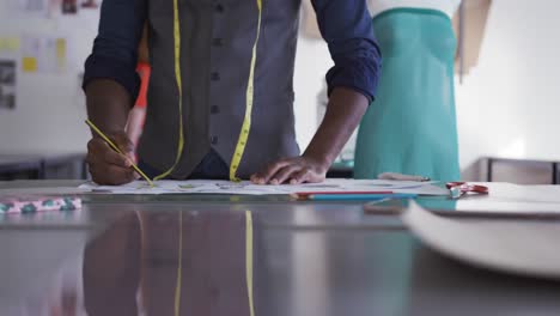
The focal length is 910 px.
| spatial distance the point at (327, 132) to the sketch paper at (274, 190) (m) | 0.51 |
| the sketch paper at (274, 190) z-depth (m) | 1.66 |
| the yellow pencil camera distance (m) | 1.85 |
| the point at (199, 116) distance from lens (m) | 2.22 |
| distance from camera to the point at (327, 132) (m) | 2.14 |
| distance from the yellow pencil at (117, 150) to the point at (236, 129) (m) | 0.44 |
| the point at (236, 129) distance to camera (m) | 2.22 |
